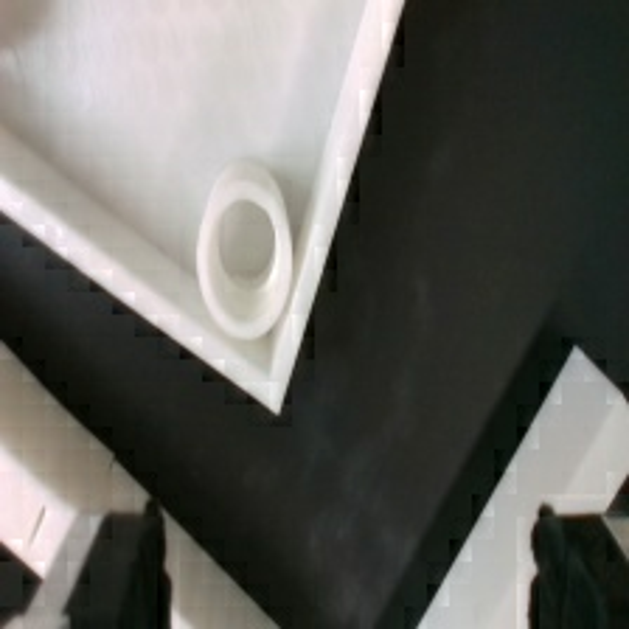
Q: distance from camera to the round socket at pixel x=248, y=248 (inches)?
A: around 7.1 in
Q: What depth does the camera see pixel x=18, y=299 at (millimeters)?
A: around 175 mm
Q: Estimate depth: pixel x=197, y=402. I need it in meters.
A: around 0.192 m
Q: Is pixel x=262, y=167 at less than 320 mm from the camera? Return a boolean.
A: true
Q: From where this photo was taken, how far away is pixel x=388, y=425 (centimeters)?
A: around 20.6 cm
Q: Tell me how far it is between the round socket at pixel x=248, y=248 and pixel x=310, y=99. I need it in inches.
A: around 1.6 in
